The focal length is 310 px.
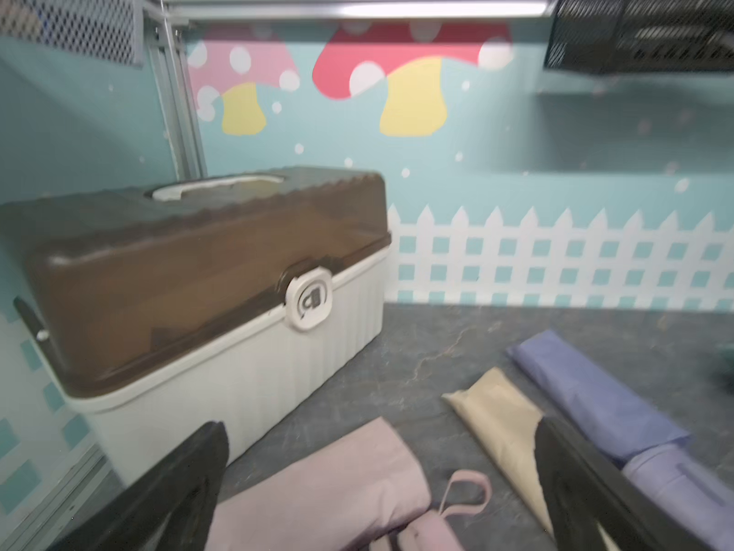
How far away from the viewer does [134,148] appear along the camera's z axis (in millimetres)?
426

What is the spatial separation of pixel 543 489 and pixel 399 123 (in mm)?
489

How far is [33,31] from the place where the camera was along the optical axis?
0.301 metres

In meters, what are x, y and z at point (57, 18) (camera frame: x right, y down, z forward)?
(-0.311, -0.242, 0.314)

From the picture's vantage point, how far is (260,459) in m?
0.295

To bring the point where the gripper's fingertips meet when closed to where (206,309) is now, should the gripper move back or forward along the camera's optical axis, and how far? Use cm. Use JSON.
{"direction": "forward", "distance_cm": 12.4}

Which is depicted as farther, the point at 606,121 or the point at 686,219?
the point at 686,219

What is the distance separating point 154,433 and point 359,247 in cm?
23.2

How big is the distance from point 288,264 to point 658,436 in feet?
1.191

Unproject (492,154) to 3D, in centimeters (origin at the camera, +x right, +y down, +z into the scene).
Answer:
(20.5, -18.6, 49.1)

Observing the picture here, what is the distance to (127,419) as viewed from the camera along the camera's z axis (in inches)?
7.96

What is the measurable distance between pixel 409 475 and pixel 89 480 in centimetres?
30.4

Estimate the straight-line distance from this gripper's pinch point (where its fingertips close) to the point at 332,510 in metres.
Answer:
0.170

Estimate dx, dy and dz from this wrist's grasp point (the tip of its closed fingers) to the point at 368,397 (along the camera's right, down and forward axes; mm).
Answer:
(-1, 83, 262)

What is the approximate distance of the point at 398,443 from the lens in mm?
277

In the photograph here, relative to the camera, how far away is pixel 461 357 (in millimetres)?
419

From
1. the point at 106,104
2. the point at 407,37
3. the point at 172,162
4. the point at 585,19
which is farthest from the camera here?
the point at 172,162

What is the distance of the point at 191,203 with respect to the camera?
0.804ft

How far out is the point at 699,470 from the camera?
9.48 inches

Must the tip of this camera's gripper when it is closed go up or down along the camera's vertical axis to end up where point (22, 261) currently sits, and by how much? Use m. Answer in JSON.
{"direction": "up", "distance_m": 0.055}

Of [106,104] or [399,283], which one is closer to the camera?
[106,104]

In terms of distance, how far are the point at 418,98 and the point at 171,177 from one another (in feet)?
1.337

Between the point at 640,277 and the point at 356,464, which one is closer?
the point at 356,464

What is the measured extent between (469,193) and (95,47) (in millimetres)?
523

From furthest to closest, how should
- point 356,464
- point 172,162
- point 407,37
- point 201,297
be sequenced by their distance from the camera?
point 172,162 → point 407,37 → point 356,464 → point 201,297

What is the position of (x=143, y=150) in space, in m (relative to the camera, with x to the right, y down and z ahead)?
(-0.315, -0.166, 0.443)

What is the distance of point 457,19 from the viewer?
0.422 metres
